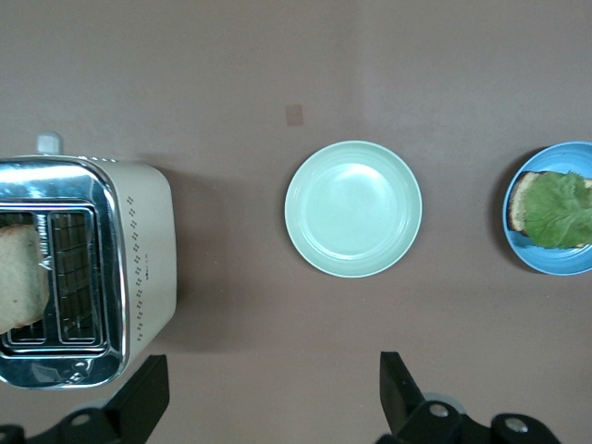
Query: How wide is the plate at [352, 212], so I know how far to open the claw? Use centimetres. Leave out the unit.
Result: 20.0
